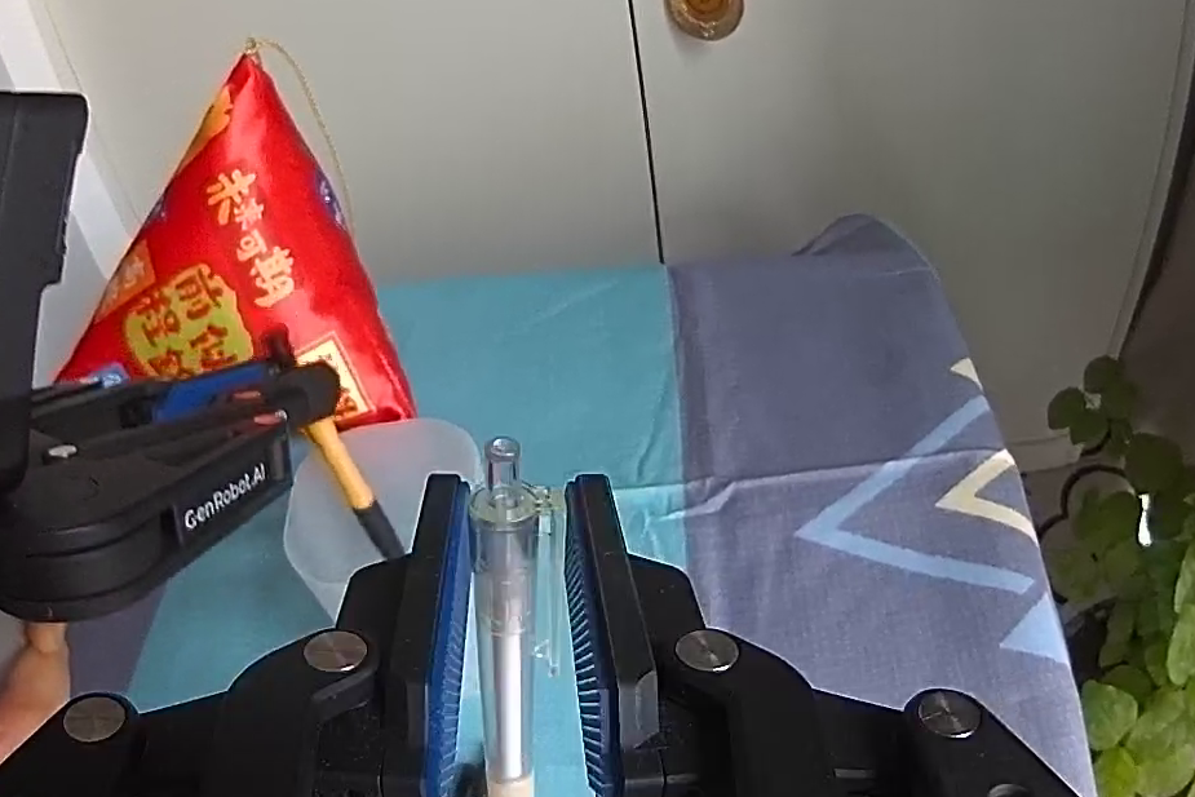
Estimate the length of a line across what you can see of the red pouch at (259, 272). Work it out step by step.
Physical size ≈ 14.2 cm
Edge pixels: (152, 212), (393, 348)
Size in pixels = √((393 - 152)² + (348 - 212)²) = 277 px
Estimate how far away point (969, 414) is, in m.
0.340
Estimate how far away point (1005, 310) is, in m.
0.715
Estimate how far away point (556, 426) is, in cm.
39.7
